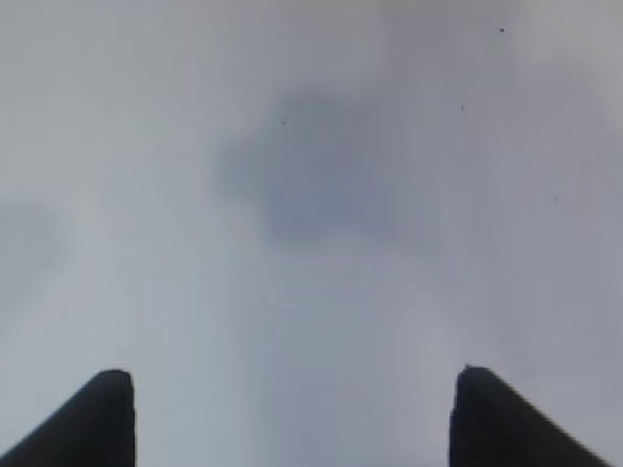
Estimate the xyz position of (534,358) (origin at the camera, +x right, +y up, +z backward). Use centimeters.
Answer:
(9.8, -5.5, -31.2)

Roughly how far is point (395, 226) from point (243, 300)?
0.073 metres

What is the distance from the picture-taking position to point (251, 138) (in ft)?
0.969

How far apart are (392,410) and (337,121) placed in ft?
0.413

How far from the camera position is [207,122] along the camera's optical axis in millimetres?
292

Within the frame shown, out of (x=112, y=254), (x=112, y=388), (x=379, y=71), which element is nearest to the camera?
(x=112, y=388)

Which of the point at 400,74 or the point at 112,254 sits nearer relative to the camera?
the point at 112,254

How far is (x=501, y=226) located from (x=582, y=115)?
0.214 ft

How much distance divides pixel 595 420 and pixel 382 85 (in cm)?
17.5

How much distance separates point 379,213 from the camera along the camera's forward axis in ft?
0.996

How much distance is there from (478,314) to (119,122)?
17.4 centimetres

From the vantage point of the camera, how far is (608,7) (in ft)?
1.097

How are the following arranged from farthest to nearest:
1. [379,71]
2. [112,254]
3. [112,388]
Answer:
[379,71] → [112,254] → [112,388]

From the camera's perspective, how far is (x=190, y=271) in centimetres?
28.5

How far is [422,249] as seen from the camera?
1.004ft

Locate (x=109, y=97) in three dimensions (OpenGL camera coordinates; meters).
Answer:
(-0.083, 0.056, -0.285)

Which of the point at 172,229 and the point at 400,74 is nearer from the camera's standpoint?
the point at 172,229

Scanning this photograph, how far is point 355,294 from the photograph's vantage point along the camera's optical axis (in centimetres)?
29.8

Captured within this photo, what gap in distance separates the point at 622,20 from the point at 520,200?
0.331 feet

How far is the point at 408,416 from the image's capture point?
0.298m

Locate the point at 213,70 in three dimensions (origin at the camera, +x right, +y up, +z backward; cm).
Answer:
(-4.2, 6.9, -29.5)

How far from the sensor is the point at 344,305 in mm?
297

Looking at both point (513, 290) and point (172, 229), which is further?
point (513, 290)
